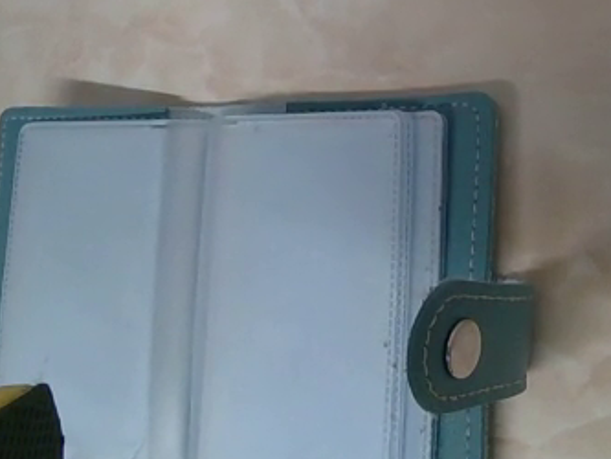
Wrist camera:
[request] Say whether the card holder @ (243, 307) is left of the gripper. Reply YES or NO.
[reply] YES.
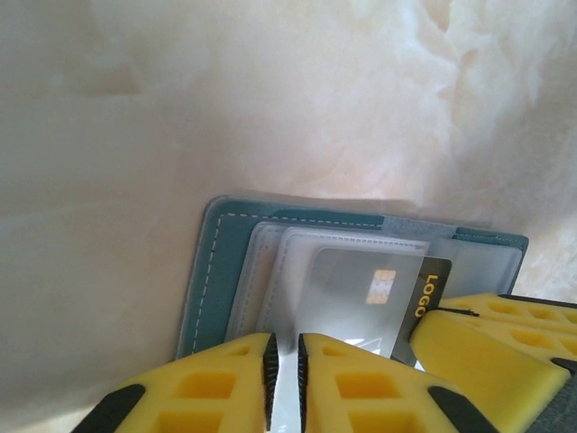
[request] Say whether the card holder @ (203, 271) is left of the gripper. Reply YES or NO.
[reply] YES.
